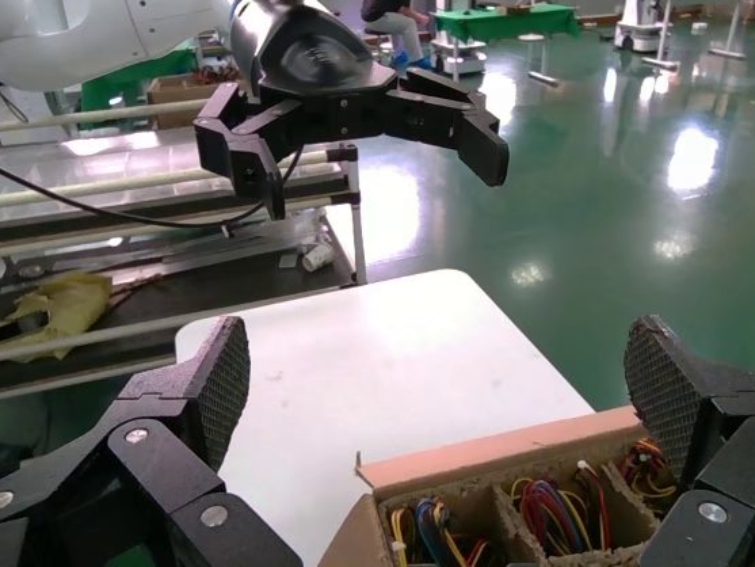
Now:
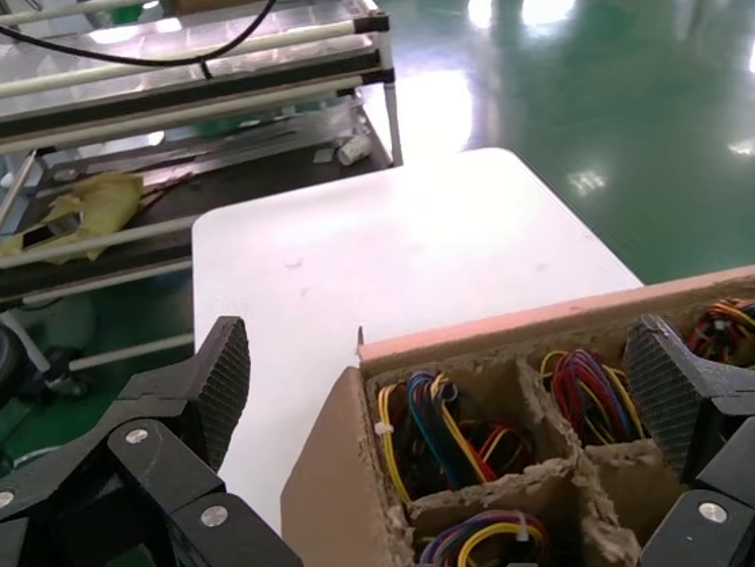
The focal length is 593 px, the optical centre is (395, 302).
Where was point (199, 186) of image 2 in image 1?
[166, 287]
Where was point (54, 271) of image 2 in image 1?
[18, 370]
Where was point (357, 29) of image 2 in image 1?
[329, 158]
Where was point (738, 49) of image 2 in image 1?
[656, 169]
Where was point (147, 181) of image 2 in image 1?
[115, 280]
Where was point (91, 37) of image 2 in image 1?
[68, 147]
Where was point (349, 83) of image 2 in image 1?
[319, 203]
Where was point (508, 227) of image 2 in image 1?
[467, 344]
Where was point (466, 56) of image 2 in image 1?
[416, 164]
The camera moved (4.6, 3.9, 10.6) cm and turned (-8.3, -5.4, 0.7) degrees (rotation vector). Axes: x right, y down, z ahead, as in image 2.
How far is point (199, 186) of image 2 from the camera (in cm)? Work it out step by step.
Same point in image 1: (166, 287)
Lens distortion: small
With the camera's turn undone = (166, 287) rotated by (8.3, 5.4, -0.7) degrees = (225, 204)
Disparity in x = 225 − 199 = 26 px
Pixels from centre = 225 − 395 = -170 px
Depth = (focal length × move right − pixels from centre × move ahead) / disparity = (593 × 4.6 − (-170) × 10.6) / 26 = (2727.8 − (-1802)) / 26 = 4529.8 / 26 = 174.2 cm
